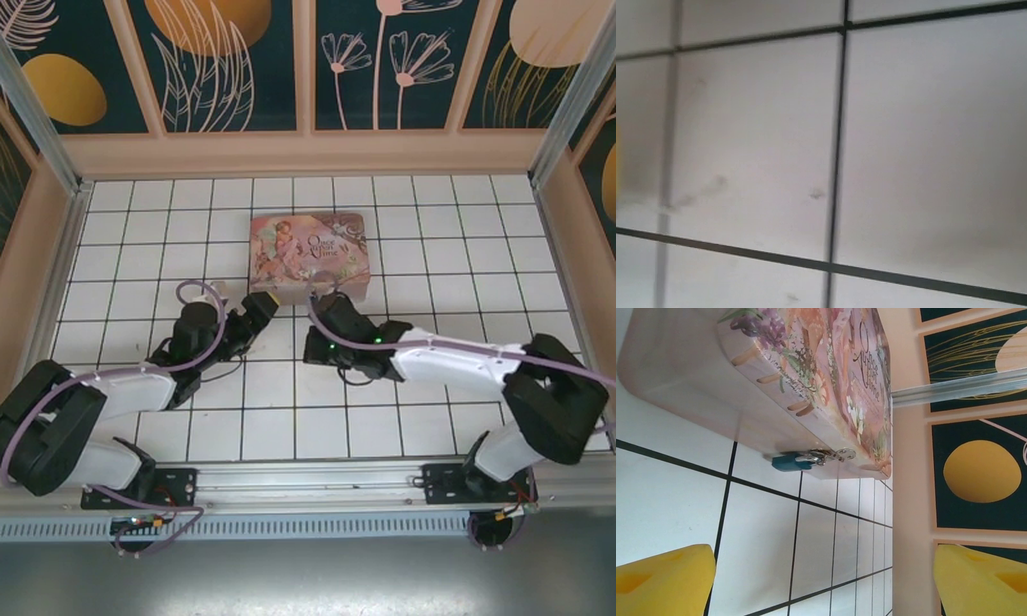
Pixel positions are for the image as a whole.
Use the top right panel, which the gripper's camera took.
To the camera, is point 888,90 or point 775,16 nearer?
point 888,90

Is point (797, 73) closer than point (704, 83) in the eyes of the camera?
Yes

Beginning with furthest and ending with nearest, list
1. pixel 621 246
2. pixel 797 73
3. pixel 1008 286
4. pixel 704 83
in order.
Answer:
pixel 621 246 → pixel 704 83 → pixel 797 73 → pixel 1008 286

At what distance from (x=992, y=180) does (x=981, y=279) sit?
3.5 cm

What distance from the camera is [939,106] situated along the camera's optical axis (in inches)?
6.12

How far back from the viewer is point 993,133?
0.479ft

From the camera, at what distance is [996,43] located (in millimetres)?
149

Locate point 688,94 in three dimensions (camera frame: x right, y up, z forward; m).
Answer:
(-0.069, 0.031, 0.216)

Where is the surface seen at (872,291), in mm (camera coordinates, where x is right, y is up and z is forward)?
(20, -54, 160)

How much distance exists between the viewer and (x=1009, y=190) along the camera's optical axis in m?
0.142

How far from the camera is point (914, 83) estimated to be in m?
0.161

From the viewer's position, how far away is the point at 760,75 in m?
0.195

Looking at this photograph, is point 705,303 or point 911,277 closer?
point 911,277

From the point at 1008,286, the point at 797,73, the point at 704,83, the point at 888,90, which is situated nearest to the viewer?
the point at 1008,286

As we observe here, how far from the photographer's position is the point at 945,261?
0.149m

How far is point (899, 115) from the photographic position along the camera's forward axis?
163 millimetres

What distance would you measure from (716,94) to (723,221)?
0.205 ft

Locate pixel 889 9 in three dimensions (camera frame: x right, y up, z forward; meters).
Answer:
(0.027, 0.057, 0.168)

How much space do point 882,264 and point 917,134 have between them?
0.169 ft

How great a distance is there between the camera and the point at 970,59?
0.152 m

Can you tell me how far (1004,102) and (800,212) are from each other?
91 mm

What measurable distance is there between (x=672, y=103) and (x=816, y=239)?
4.31 inches

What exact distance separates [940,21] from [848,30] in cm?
3.7
